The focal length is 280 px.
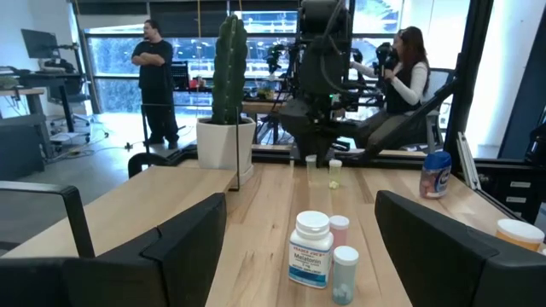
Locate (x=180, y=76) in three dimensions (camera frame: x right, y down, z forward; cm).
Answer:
(-143.3, -120.7, 414.9)

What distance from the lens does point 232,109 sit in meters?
0.60

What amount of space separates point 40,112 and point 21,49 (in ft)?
2.90

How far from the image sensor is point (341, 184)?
2.097ft

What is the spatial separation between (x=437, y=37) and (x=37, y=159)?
199.38 inches

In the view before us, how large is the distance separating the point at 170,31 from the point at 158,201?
468.4 cm

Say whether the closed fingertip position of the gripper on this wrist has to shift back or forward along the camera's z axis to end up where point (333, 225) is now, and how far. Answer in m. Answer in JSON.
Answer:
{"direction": "forward", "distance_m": 0.248}

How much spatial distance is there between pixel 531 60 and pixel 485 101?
0.58 meters

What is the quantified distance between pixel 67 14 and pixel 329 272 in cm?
486.7

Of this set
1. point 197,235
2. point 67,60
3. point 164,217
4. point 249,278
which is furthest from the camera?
point 67,60

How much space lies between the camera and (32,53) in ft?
10.77

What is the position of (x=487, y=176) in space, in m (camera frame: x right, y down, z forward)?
(0.559, 0.052, 0.721)

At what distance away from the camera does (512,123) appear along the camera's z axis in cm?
331.1

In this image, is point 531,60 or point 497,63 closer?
point 531,60

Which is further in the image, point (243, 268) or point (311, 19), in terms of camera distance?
point (311, 19)

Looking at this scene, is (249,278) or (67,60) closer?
(249,278)

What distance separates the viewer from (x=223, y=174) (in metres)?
0.57

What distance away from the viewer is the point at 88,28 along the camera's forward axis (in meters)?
4.28

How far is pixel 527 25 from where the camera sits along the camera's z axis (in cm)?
300.6

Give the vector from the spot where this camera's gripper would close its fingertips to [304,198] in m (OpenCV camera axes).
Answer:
(0.049, 0.067, 0.459)

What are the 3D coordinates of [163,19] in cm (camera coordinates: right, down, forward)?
(-177.9, -217.7, 434.7)

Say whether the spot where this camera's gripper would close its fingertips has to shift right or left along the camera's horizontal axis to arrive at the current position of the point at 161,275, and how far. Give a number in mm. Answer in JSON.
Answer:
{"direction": "left", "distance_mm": 34}

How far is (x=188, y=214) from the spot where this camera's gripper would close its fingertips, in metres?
0.04

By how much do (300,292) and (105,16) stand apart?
5322 millimetres

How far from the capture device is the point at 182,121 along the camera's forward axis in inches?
153.17

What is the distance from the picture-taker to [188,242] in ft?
0.23

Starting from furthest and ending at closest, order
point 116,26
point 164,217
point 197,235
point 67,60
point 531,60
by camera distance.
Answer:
point 116,26
point 67,60
point 531,60
point 164,217
point 197,235
